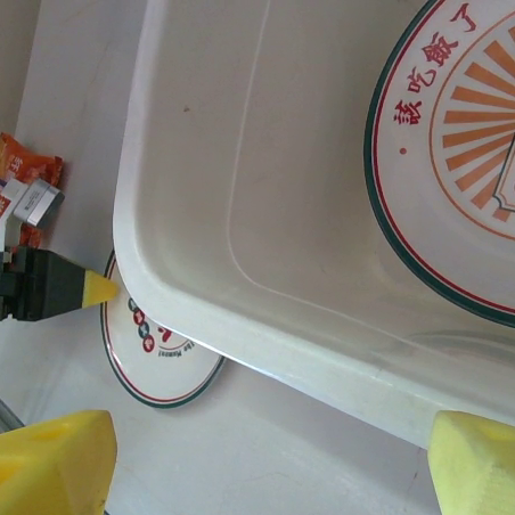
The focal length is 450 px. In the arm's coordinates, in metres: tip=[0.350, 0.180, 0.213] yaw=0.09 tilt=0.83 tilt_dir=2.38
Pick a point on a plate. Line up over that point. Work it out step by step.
Plate: at (500, 128)
Going straight down, the gripper lands at: (323, 417)
Offset right in the picture ≈ 0.026 m
Offset up in the picture ≈ 0.114 m
Picture right, in the arm's axes = (cos(yaw), sin(yaw)) = (cos(0.09), sin(0.09)) = (0.996, 0.090)
Picture up, in the arm's axes = (-sin(yaw), cos(yaw)) = (-0.090, 0.996)
Move = offset right · picture right + offset up · picture up = 0.026 · (0.996, 0.090) + 0.114 · (-0.090, 0.996) = (0.016, 0.116) m
New position = tip + move = (0.350, 0.180) + (0.016, 0.116) = (0.366, 0.296) m
Length of the move = √(0.016² + 0.116²) = 0.117 m
Lined up to begin with (within 0.02 m)? 0.117 ≥ 0.02, so no
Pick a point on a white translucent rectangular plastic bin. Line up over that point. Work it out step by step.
White translucent rectangular plastic bin: at (252, 247)
Going straight down, the gripper lands at: (323, 417)
Offset right in the picture ≈ -0.068 m
Offset up in the picture ≈ 0.058 m
Picture right, in the arm's axes = (cos(yaw), sin(yaw)) = (cos(0.09), sin(0.09)) = (0.996, 0.090)
Picture up, in the arm's axes = (-sin(yaw), cos(yaw)) = (-0.090, 0.996)
Move = offset right · picture right + offset up · picture up = -0.068 · (0.996, 0.090) + 0.058 · (-0.090, 0.996) = (-0.073, 0.052) m
New position = tip + move = (0.350, 0.180) + (-0.073, 0.052) = (0.277, 0.232) m
Length of the move = √((-0.073)² + 0.052²) = 0.090 m
Lined up to begin with (within 0.02 m)? 0.090 ≥ 0.02, so no
